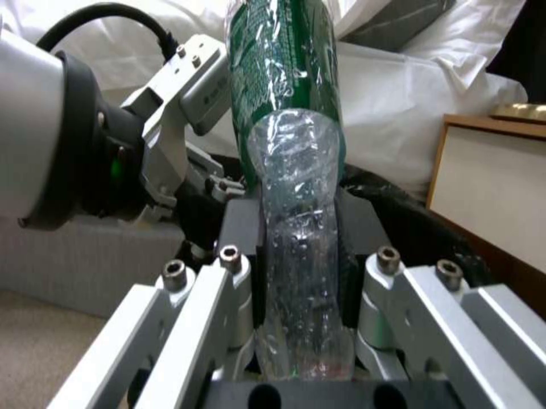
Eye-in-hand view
is the surface at x=54, y=353 closer than 100 cm to the camera
True or false?
True.
is the surface at x=29, y=58 closer than 29 cm to the camera
True or false?
True.
is the surface at x=60, y=181 closer than 6 cm to the camera
True or false?
False.
is the surface at x=103, y=266 closer than 30 cm to the camera
True or false?
False.
is the surface at x=63, y=282 closer than 30 cm to the camera
True or false?
False.
is the surface at x=251, y=136 closer than 20 cm to the camera
True or false?
True.
How distant is the surface at x=422, y=51 from the surface at x=251, y=136?
74.6 cm.
What's the depth to the surface at x=422, y=51?
69.8 cm.
